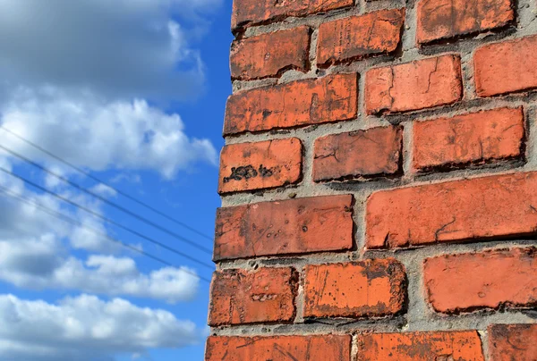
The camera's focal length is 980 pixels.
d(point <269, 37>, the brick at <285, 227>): 0.27 m.
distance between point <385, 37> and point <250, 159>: 0.23 m.
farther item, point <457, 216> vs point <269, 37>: Point <269, 37>.
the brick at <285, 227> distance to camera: 1.19 m.
